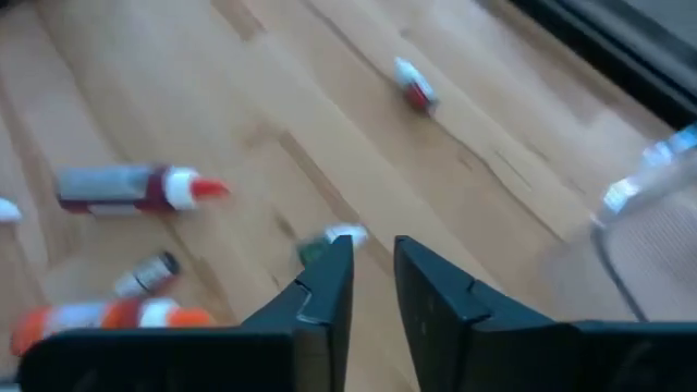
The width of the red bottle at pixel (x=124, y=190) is 3 cm.
